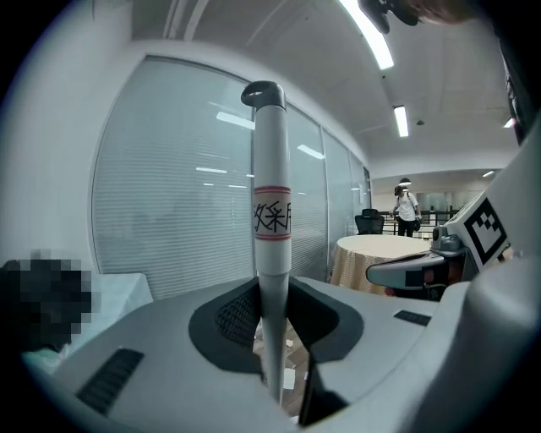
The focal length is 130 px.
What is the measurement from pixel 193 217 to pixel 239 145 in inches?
24.87

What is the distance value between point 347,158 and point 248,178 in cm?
217.0

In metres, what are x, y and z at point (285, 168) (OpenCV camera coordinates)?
(0.009, -0.031, 0.080)

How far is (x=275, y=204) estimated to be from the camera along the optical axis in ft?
0.26

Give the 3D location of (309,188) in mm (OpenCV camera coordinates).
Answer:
(429, -311, 1377)

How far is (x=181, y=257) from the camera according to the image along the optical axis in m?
0.67

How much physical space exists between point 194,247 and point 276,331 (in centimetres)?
80.6

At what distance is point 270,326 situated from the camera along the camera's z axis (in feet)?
0.31

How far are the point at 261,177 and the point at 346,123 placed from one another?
11.091 feet

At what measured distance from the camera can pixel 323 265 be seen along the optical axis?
1.60 metres

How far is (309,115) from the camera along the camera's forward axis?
137.1 centimetres

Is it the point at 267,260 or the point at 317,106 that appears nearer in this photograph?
the point at 267,260

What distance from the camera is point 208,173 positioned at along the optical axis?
772mm

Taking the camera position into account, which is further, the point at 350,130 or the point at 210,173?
the point at 350,130

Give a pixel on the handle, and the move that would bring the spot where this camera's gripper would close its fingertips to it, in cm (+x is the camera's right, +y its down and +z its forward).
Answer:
(271, 168), offset (-0.8, -8.3, -3.3)

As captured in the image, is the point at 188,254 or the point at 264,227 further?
the point at 188,254

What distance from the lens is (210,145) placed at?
30.18 inches

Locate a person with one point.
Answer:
(407, 208)

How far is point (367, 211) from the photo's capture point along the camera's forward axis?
179.5 centimetres
